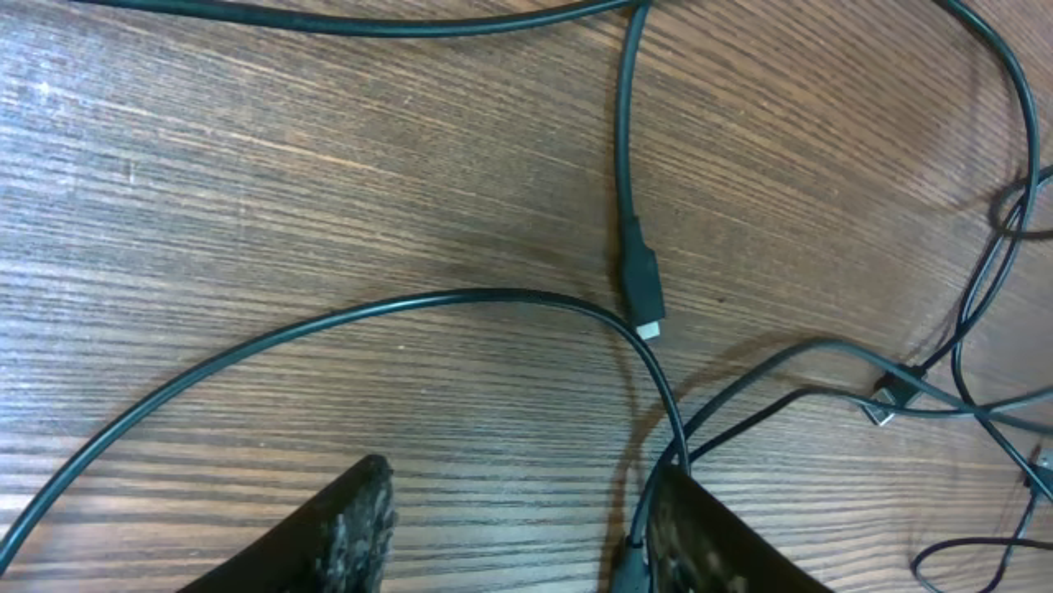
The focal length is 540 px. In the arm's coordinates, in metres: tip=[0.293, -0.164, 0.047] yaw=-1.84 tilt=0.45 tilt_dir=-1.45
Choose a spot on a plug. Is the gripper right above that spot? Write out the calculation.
Plug: pixel (637, 262)
Going straight down, the gripper lands at: (434, 361)
Gap right in the image ≈ 0.063 m
Gap up in the image ≈ 0.024 m
Image right, in the arm's axes = (cos(yaw), sin(yaw)) = (cos(-1.84), sin(-1.84)) = (-0.266, -0.964)
Image up, in the arm's axes = (-sin(yaw), cos(yaw)) = (0.964, -0.266)
Move = gap right * image right + gap up * image up = 0.063 * (-0.266, -0.964) + 0.024 * (0.964, -0.266) = (0.006, -0.067) m
New position = tip + move = (0.293, -0.164) + (0.006, -0.067) = (0.299, -0.231) m
Distance to move = sqrt(0.006^2 + (-0.067)^2) = 0.067 m
Lined up (within 0.02 m)? 0.067 >= 0.02, so no
